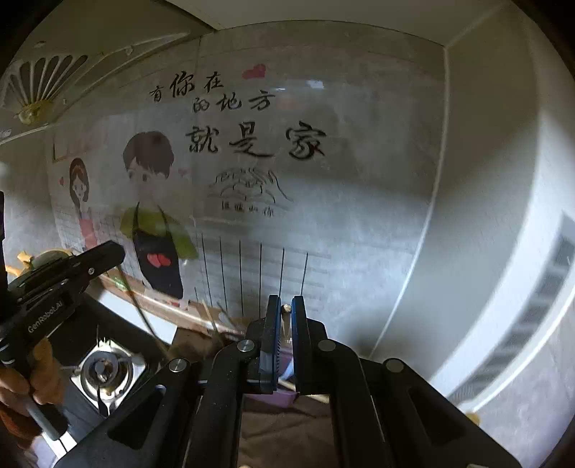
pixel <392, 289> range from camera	36.1 cm.
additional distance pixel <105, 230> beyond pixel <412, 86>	28.4 cm.
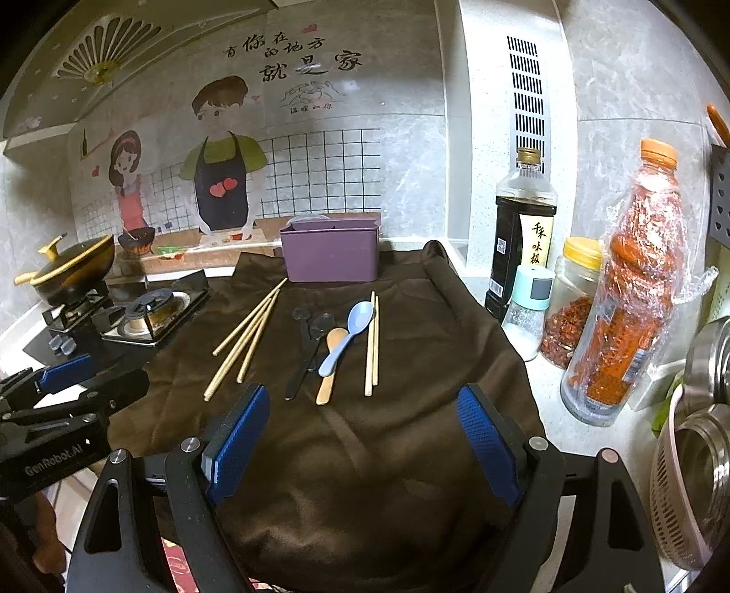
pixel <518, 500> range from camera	5.4 cm.
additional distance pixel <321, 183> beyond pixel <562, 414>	34.3 cm.
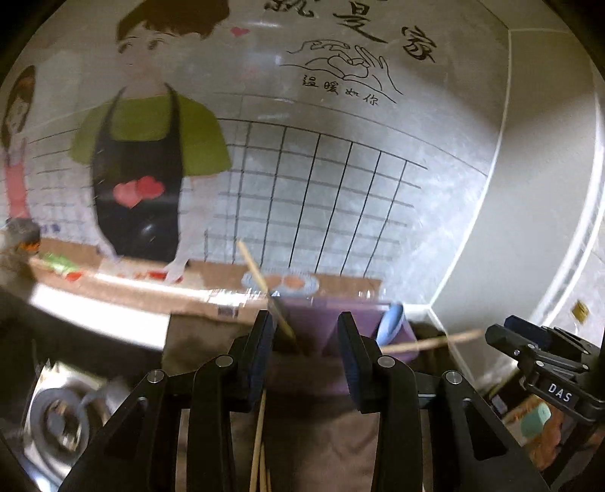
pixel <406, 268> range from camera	37.1 cm.
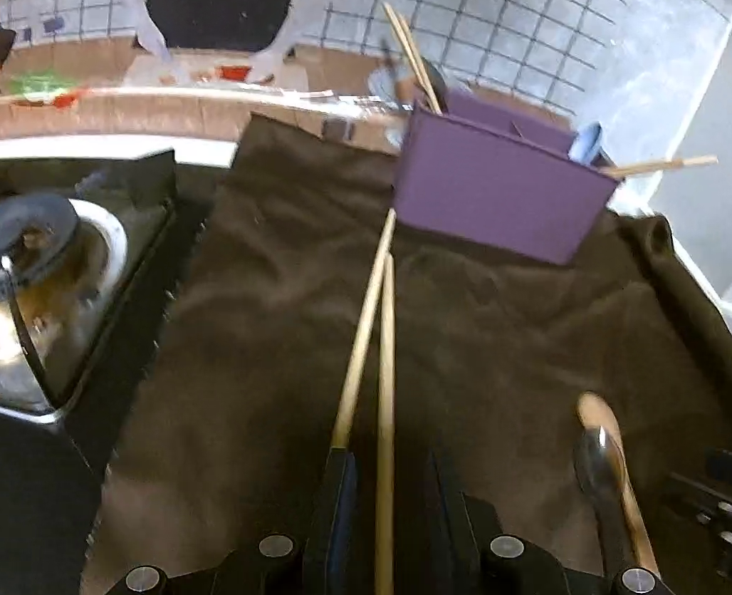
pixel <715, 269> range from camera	35.3 cm.
